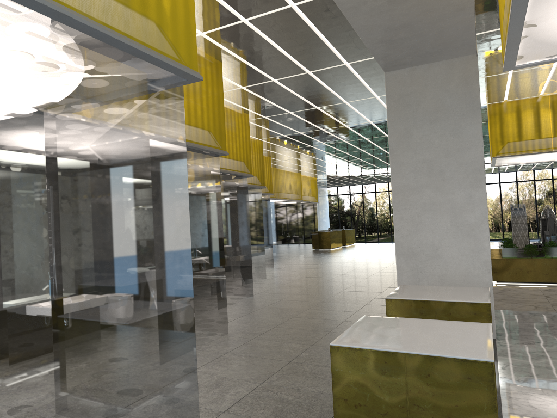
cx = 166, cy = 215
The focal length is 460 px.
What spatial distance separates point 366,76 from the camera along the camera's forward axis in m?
11.6

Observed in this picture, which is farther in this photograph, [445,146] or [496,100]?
[496,100]

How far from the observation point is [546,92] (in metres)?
13.9

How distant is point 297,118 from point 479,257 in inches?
333

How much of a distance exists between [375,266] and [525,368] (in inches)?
649

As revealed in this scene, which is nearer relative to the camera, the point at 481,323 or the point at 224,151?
the point at 481,323

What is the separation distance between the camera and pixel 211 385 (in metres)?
6.77

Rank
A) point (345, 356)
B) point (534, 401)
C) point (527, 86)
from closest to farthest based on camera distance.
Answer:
point (345, 356), point (534, 401), point (527, 86)

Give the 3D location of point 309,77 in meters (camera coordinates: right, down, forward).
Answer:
(3.57, -3.43, 11.46)

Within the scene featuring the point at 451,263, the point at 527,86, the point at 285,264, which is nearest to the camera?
the point at 451,263

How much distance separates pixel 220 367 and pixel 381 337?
354 centimetres

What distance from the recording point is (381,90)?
1296 cm

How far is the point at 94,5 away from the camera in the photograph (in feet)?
11.8

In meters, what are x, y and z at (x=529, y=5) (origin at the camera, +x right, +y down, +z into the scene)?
(3.23, -1.87, 4.11)

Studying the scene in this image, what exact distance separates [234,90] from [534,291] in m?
10.6

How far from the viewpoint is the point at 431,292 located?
7.20 meters

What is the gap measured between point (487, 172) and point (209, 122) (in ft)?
133

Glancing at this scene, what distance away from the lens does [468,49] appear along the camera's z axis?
336 inches

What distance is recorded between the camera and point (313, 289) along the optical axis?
15.9 metres

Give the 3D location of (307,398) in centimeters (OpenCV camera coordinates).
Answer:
(186, 240, 613)

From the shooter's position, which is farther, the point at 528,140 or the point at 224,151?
the point at 528,140

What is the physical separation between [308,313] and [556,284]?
30.3 feet

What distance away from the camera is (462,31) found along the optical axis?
769 centimetres
